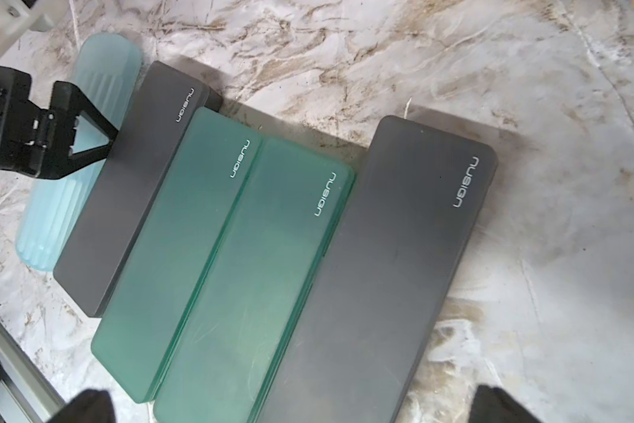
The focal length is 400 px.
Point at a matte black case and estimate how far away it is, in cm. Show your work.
Pixel: (391, 262)
Opposite edges: (313, 287), (429, 334)
Span in pixels = √((429 - 313)² + (334 - 287)²) = 125 px
True span ≈ 6.7 cm
Distance = focal length · true span / span in pixels = 400 · 6.7 / 125 = 21.4 cm
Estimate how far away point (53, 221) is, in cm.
35.9
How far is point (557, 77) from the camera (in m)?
0.226
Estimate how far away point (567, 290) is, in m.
0.204
